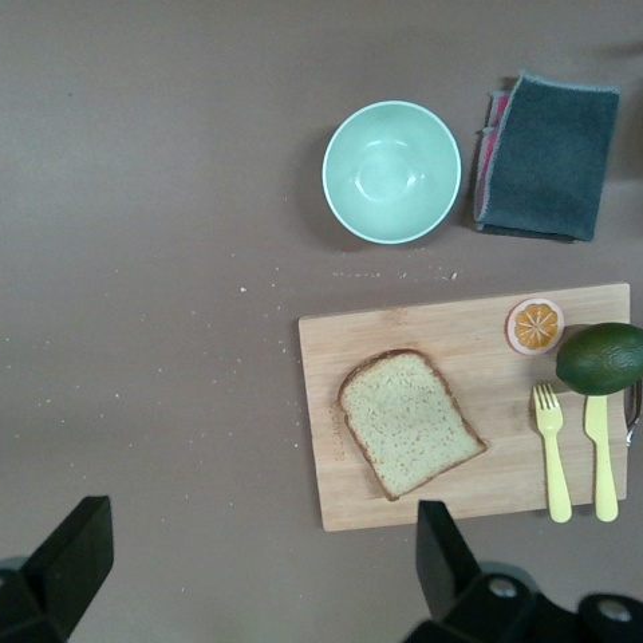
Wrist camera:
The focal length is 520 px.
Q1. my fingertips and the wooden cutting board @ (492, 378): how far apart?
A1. approx. 41.2 centimeters

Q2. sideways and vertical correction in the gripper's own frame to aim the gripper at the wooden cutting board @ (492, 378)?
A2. right by 20.5 centimeters, down by 3.7 centimeters

